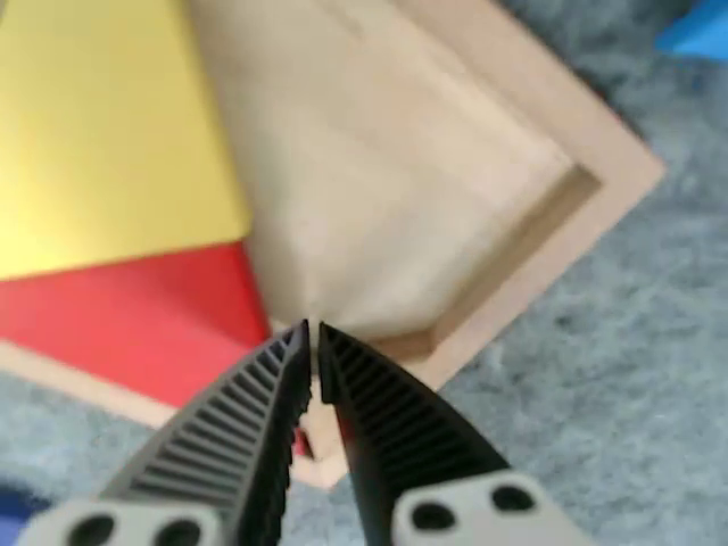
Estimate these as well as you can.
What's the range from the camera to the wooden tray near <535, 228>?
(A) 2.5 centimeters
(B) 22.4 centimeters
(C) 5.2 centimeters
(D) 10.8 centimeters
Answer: (D)
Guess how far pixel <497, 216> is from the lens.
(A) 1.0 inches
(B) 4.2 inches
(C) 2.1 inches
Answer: (B)
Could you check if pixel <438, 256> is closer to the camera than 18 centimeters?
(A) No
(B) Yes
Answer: (B)
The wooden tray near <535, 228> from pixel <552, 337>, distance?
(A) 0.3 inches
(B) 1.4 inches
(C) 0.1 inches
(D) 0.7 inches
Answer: (B)
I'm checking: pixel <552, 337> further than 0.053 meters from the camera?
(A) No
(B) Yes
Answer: (B)
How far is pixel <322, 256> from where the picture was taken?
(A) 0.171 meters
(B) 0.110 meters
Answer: (B)
